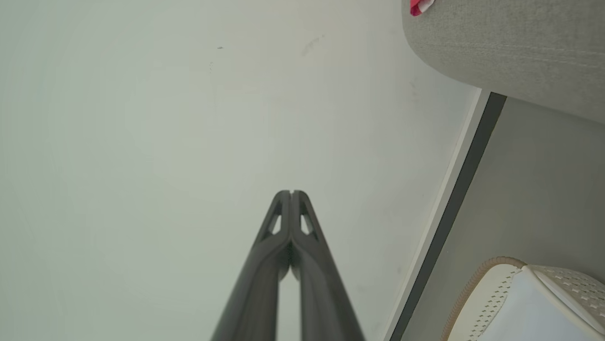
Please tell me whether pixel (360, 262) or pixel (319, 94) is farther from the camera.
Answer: Pixel (360, 262)
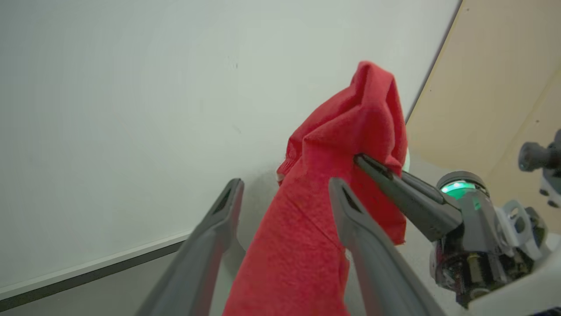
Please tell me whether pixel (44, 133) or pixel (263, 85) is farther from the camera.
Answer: Pixel (263, 85)
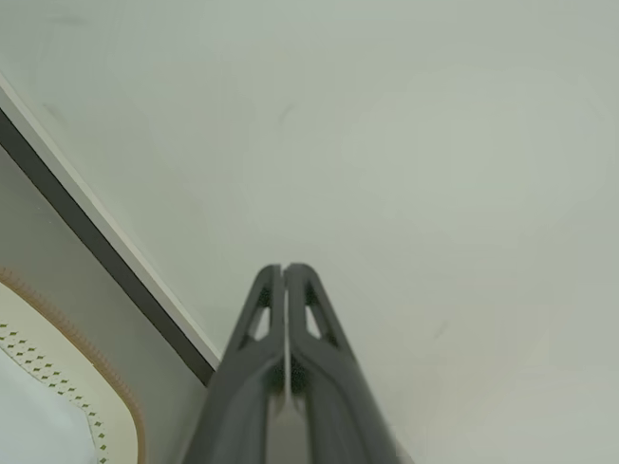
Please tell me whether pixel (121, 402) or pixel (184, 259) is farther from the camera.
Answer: Pixel (184, 259)
